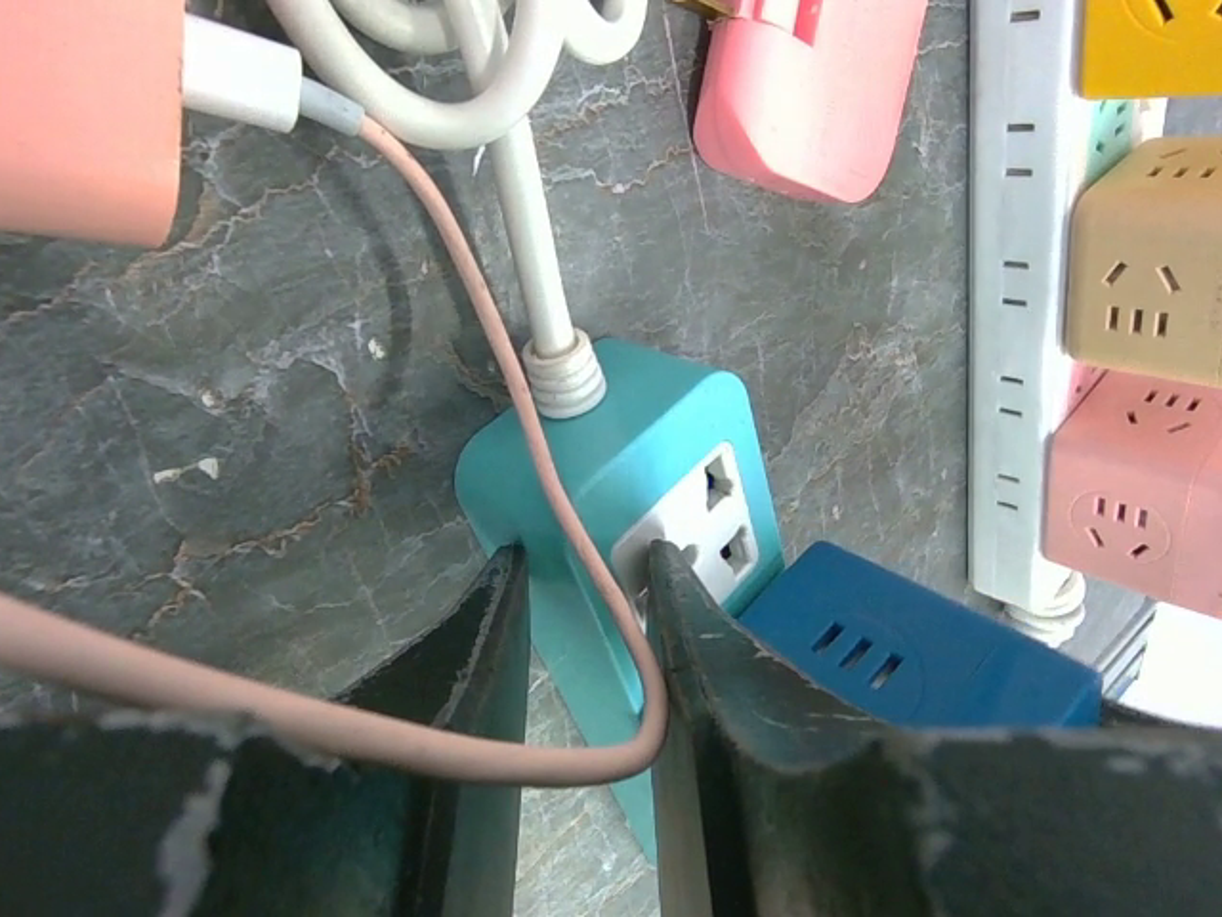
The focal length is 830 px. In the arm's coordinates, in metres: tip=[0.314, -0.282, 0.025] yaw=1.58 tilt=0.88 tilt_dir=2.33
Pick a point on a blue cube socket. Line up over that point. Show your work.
Blue cube socket: at (894, 648)
Where the gripper would land: (511, 527)
Error right in the picture: about 0.041 m
Error up in the picture: about -0.016 m
Picture right, in the arm's axes = (cos(yaw), sin(yaw)) = (cos(1.58), sin(1.58)) = (-0.009, 1.000)
Picture up, in the arm's axes = (-sin(yaw), cos(yaw)) = (-1.000, -0.009)
Move = error right * picture right + error up * picture up = 0.041 * (-0.009, 1.000) + (-0.016) * (-1.000, -0.009) = (0.016, 0.041) m
Goal = tip + move = (0.314, -0.282) + (0.016, 0.041) = (0.330, -0.241) m
Distance to move = sqrt(0.016^2 + 0.041^2) = 0.044 m
Lined up already (within 0.02 m)? 0.044 >= 0.02, so no
